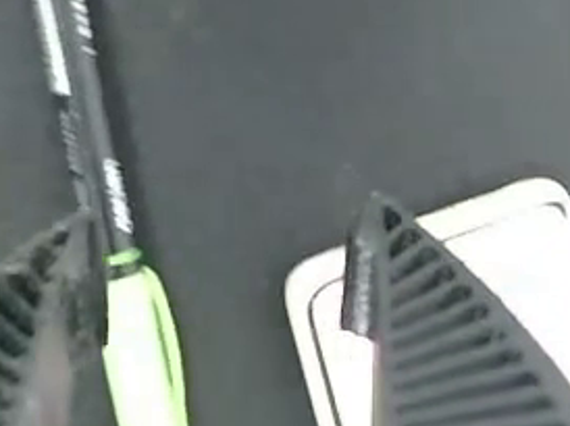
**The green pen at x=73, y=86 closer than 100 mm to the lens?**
No

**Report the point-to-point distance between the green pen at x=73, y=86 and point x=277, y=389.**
84 mm

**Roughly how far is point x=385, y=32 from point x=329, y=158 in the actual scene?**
33 mm

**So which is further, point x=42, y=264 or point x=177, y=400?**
Point x=177, y=400

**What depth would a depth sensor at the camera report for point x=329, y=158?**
221 mm

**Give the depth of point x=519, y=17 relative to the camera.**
235 mm

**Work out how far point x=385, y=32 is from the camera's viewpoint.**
223 mm

